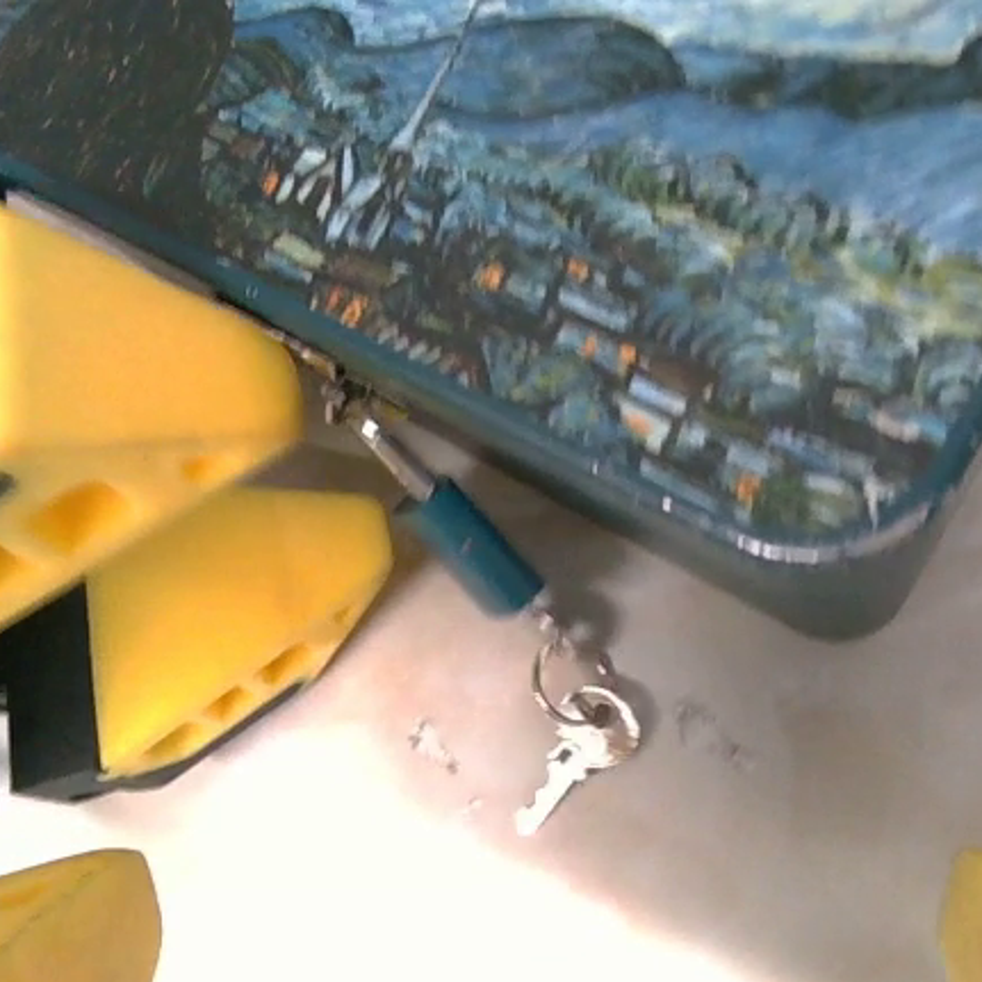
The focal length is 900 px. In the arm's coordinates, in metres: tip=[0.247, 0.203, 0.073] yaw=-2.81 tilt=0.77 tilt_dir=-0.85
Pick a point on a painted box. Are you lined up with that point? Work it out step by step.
Painted box: pixel (723, 263)
Going straight down, the gripper lands at: (678, 853)
Error right in the image ≈ 0.023 m
Error up in the image ≈ 0.062 m
Image right, in the arm's axes = (cos(yaw), sin(yaw)) = (cos(-2.81), sin(-2.81)) = (-0.946, -0.326)
Image up, in the arm's axes = (-sin(yaw), cos(yaw)) = (0.326, -0.946)
Move = error right × image right + error up × image up = 0.023 × (-0.946, -0.326) + 0.062 × (0.326, -0.946) = (-0.002, -0.066) m
Target = tip + move = (0.247, 0.203) + (-0.002, -0.066) = (0.245, 0.137) m
Length of the move = √((-0.002)² + (-0.066)²) = 0.066 m
Lined up (within 0.02 m)? 0.066 ≥ 0.02, so no
